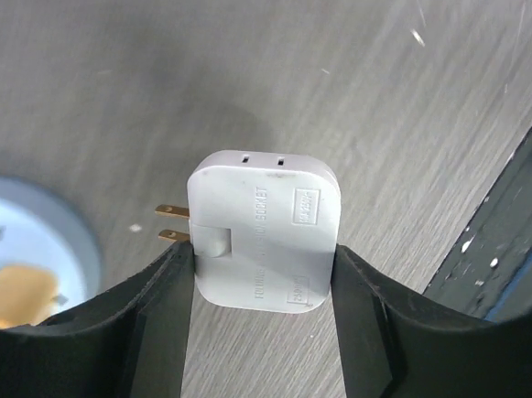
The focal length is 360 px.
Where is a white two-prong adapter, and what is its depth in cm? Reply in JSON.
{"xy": [265, 210], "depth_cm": 12.6}
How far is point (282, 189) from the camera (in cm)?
12.3
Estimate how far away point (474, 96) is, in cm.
20.6
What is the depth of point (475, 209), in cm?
23.1
